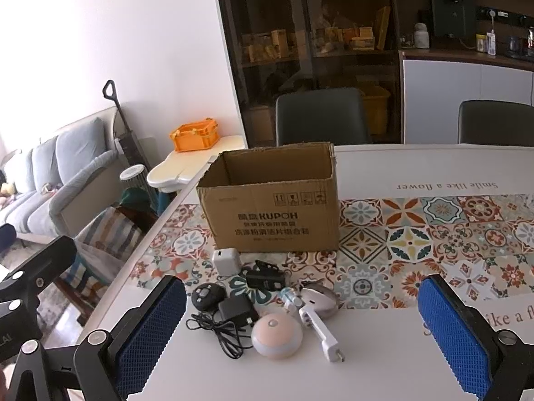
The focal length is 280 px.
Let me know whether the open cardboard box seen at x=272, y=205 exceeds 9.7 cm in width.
Yes.
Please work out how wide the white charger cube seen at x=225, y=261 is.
Around 5.1 cm across.
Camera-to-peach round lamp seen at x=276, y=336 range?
Approximately 34.3 cm.
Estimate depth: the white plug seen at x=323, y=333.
Around 32.4 cm.
